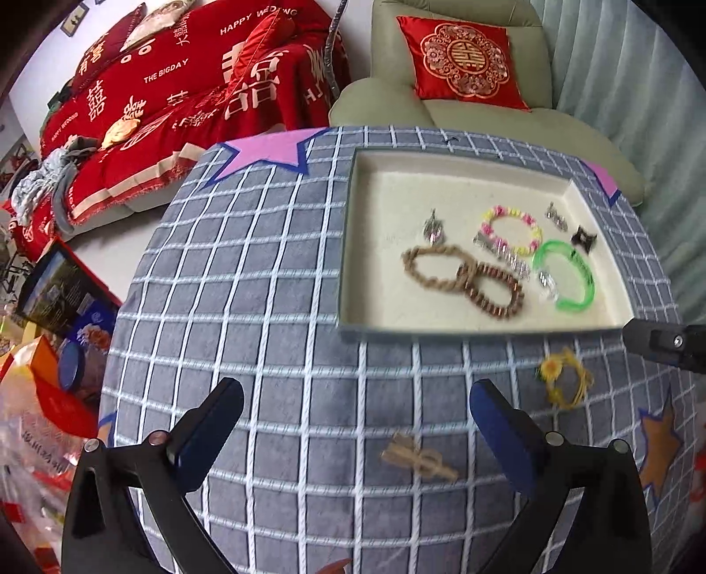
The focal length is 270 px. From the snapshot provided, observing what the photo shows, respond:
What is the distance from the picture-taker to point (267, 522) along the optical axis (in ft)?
0.457

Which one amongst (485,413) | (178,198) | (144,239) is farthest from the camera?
(144,239)

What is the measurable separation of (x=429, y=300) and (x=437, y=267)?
0.033 meters

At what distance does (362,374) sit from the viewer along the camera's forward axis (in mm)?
189

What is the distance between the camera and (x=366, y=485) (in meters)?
0.152

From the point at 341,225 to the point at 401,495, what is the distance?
9.14 inches

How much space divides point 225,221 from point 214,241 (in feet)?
0.094

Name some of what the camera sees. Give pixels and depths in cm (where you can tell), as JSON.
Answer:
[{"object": "cream tray", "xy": [383, 318], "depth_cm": 20.6}, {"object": "black clip", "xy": [583, 239], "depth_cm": 22.6}, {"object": "red cushion", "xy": [463, 62]}, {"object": "yellow flower bracelet", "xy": [562, 382]}, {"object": "tan hair clip", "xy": [418, 457], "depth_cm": 15.9}, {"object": "round table", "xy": [264, 309], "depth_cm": 21.7}]

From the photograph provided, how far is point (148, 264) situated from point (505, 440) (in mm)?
350

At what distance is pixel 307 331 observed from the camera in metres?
0.206

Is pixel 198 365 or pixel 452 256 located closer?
pixel 198 365

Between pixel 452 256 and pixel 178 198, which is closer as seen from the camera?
pixel 452 256

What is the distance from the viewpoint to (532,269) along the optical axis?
0.718 feet

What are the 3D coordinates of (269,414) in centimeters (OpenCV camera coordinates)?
(-6.3, 8.1, 17.8)

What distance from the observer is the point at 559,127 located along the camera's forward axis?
578mm

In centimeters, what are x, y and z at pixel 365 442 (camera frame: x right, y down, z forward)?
(0.6, 9.5, 16.7)

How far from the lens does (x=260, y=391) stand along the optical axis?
0.186 m

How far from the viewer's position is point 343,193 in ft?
0.910
